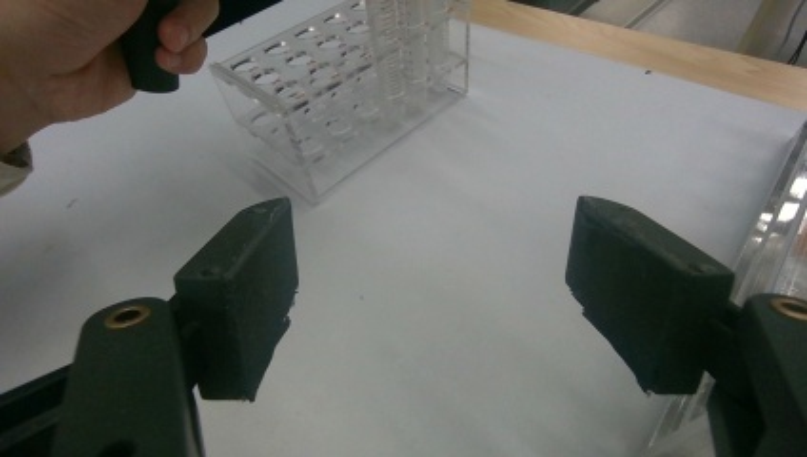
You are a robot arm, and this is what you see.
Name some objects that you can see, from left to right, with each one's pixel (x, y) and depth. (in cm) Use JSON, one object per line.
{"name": "clear plastic box", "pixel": [318, 99], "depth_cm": 22.9}
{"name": "clear test tube", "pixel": [383, 19], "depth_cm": 25.6}
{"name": "clear test tube", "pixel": [415, 52], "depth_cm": 27.1}
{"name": "clear test tube", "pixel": [438, 29], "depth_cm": 27.5}

